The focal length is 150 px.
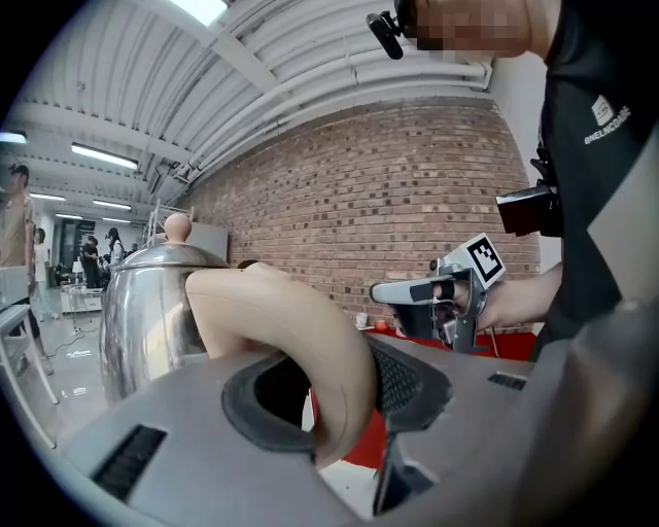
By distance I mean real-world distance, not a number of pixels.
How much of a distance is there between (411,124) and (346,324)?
56.70 inches

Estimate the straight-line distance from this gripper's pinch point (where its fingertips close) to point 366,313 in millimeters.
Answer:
945

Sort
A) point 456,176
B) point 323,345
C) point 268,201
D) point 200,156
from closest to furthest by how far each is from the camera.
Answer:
1. point 323,345
2. point 456,176
3. point 268,201
4. point 200,156

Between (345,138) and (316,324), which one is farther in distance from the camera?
(345,138)

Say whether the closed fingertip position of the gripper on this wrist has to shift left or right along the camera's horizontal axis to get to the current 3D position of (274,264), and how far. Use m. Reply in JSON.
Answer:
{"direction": "left", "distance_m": 0.497}

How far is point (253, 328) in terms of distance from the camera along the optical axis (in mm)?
67

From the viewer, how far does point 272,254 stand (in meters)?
1.308

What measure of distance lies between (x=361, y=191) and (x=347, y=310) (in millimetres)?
820

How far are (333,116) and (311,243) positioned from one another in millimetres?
1191

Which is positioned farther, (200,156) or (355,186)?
(200,156)

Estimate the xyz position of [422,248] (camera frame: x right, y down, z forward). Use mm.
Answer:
(548, -75, 858)

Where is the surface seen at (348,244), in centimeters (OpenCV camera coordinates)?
(11.6, -11.2, 104.2)

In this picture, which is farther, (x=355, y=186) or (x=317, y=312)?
(x=355, y=186)

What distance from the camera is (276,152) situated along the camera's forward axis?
1350 mm

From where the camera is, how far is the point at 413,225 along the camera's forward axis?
0.881m

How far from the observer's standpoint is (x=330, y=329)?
69 mm

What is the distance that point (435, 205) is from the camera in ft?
2.713

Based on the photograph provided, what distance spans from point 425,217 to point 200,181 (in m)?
3.377

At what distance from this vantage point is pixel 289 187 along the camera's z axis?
1.257 meters

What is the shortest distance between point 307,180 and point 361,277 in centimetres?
88.2

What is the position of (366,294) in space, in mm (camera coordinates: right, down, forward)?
(225, 221, 987)

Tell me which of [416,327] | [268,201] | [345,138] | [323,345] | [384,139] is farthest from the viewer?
[268,201]

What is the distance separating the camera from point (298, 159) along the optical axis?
1.237 metres

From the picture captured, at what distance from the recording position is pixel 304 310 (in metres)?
0.069

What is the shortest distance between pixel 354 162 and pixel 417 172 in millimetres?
451

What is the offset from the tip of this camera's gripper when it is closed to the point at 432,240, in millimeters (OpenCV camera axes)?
(598, -177, 723)

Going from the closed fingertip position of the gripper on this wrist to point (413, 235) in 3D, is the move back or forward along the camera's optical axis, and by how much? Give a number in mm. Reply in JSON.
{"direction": "forward", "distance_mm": 770}
